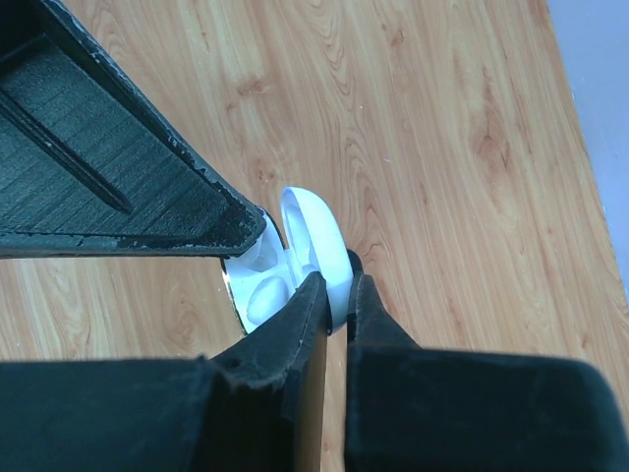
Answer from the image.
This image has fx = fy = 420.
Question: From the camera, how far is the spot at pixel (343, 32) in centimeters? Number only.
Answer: 46.2

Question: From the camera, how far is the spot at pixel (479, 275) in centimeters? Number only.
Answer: 47.9

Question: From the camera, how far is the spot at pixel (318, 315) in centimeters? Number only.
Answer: 10.4

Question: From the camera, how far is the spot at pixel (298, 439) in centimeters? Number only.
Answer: 6.6

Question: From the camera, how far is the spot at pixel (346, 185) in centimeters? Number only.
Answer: 44.9

